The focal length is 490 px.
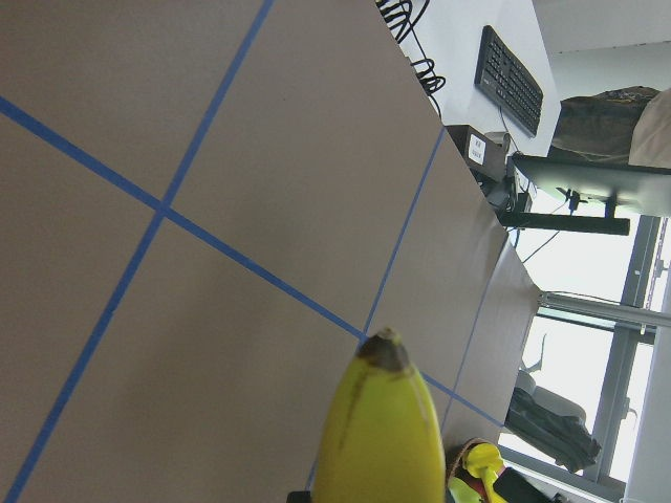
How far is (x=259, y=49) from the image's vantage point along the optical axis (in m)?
0.514

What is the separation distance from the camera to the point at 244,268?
21.01 inches

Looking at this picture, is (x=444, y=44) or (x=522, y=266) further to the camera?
(x=522, y=266)

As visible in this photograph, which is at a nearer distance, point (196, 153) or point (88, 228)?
point (88, 228)

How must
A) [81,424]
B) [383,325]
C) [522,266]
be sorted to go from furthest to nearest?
1. [522,266]
2. [383,325]
3. [81,424]

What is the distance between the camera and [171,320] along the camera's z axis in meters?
0.472

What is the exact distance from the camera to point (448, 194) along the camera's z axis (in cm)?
86.1

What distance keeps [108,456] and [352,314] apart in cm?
35.5

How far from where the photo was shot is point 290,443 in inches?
24.52

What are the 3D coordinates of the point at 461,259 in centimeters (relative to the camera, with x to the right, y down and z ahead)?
(24.2, 1.1, 93.4)

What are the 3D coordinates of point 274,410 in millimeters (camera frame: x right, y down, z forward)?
(-75, 191, 593)

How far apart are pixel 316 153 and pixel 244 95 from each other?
121mm

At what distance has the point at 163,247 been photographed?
457mm

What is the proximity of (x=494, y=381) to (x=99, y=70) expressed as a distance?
1.031 meters

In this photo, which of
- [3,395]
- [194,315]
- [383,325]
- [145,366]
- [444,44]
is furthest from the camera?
[444,44]

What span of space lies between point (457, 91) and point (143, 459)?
0.914m

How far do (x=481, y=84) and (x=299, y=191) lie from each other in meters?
0.725

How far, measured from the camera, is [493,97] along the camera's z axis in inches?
46.14

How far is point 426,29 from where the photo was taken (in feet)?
3.038

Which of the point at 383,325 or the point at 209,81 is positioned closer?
the point at 209,81

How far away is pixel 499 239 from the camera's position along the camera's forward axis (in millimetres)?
1060

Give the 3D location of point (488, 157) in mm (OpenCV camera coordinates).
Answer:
(331, -209, 1057)

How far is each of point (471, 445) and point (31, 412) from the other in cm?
91.6
